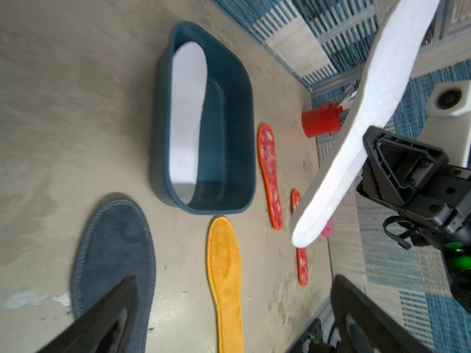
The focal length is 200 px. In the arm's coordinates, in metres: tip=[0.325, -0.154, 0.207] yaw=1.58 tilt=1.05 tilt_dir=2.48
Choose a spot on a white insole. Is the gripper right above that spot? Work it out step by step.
White insole: at (189, 74)
Going straight down, the gripper lands at: (111, 255)
Error right in the image ≈ 0.055 m
Error up in the image ≈ 0.230 m
Image right, in the arm's axes = (cos(yaw), sin(yaw)) = (cos(1.58), sin(1.58)) = (-0.009, 1.000)
Image up, in the arm's axes = (-sin(yaw), cos(yaw)) = (-1.000, -0.009)
Move = error right * image right + error up * image up = 0.055 * (-0.009, 1.000) + 0.230 * (-1.000, -0.009) = (-0.230, 0.053) m
Target = tip + move = (0.325, -0.154) + (-0.230, 0.053) = (0.095, -0.101) m
Length of the move = sqrt((-0.230)^2 + 0.053^2) = 0.236 m
Lined up (within 0.02 m)? 0.236 >= 0.02, so no
